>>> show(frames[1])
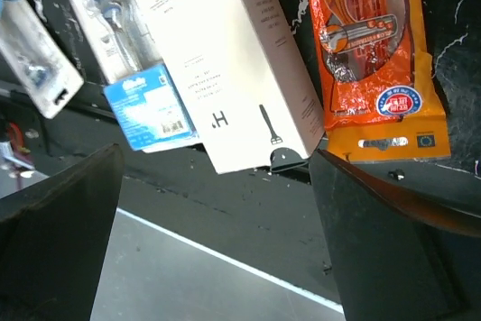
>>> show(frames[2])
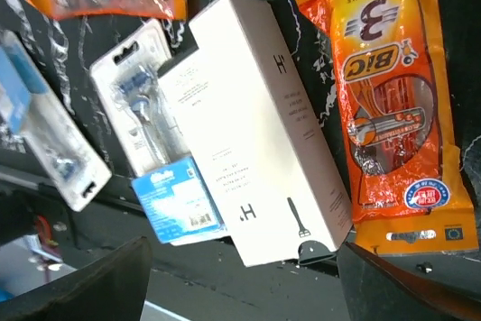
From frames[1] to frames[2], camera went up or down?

Up.

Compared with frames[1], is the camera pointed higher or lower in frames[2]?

Higher.

